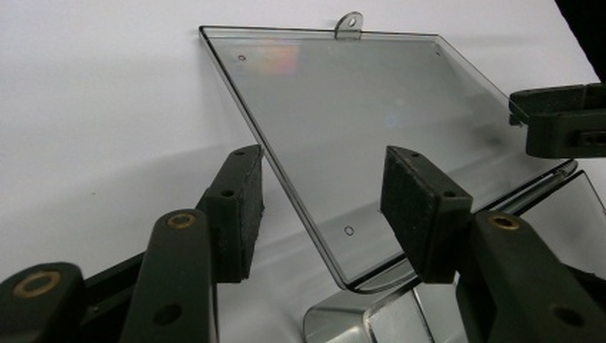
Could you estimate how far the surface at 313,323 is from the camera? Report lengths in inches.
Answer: 4.3 in.
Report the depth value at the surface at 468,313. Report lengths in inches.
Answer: 2.7 in.
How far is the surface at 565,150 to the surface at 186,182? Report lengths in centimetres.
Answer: 18.3 cm.
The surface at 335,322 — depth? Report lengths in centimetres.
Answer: 9.5 cm.
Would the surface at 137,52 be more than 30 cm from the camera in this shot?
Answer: No.
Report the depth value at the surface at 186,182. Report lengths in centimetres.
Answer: 11.7 cm.
